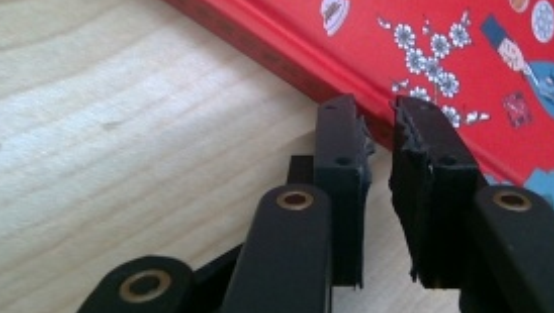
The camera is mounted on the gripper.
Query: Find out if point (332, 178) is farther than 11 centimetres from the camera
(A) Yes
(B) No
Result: B
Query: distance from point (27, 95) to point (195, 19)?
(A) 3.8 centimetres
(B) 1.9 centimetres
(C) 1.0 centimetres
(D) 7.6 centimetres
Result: A
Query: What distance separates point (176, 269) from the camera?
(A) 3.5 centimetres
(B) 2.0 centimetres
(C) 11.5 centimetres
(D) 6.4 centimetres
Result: D
